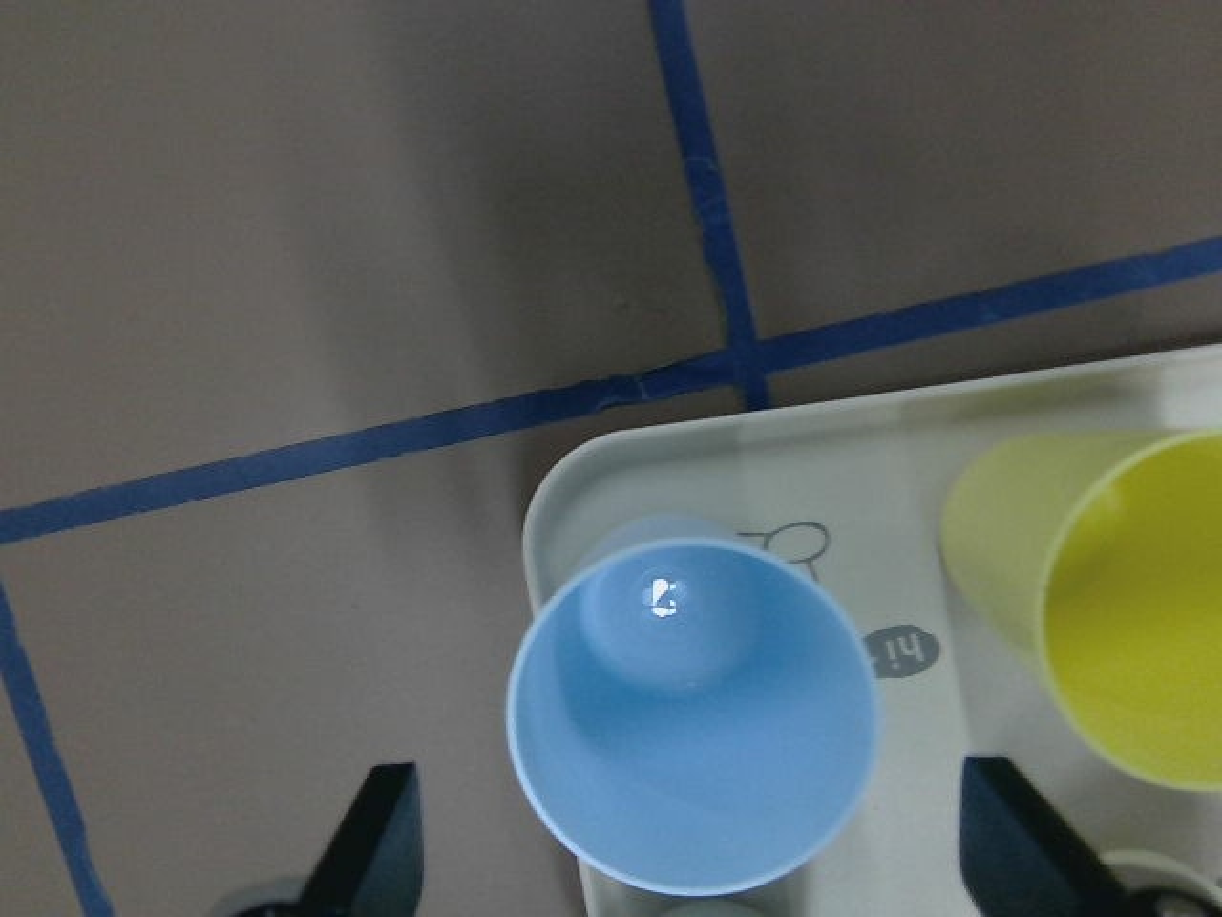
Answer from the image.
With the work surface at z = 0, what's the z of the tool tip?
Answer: 0.100 m.
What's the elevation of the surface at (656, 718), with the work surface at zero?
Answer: 0.020 m.
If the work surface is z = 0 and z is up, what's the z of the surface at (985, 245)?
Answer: 0.000 m.
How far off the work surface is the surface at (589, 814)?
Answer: 0.057 m.
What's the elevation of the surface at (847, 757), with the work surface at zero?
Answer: 0.059 m.
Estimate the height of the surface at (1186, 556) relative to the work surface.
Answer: 0.029 m.
